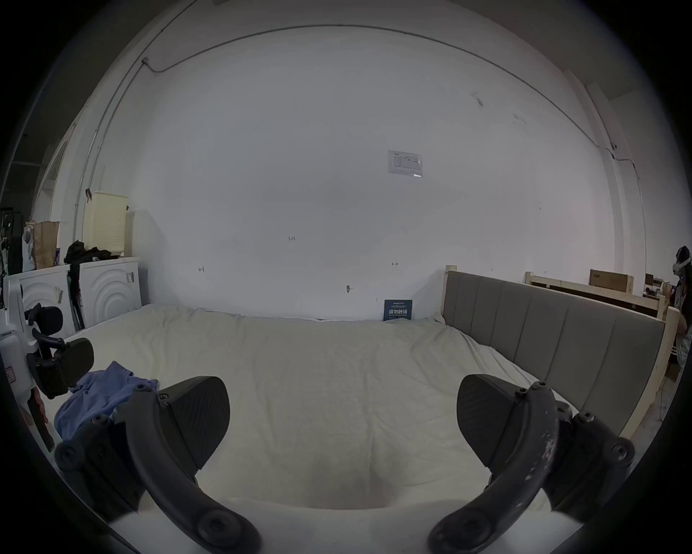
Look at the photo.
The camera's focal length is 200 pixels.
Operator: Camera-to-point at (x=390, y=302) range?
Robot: 120.3 centimetres
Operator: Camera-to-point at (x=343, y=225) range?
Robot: 114.6 centimetres
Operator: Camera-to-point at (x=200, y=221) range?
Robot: 110.6 centimetres
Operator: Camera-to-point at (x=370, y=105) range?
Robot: 104.4 centimetres
